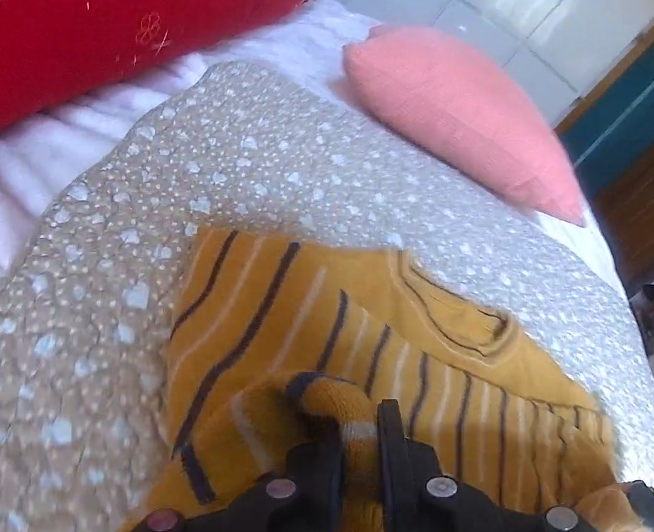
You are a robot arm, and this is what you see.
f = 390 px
The depth of the spot at (501,476) is 22 centimeters.
From the viewpoint of this photo, the spot at (606,386) is 40 centimeters away.
The z-distance from the camera to the spot at (273,336) is 20 centimeters.
The spot at (399,331) sits 28 centimeters from the camera.
Measured from the camera, the spot at (55,210) is 22 centimeters away.
The spot at (196,264) sits 22 centimeters from the camera.
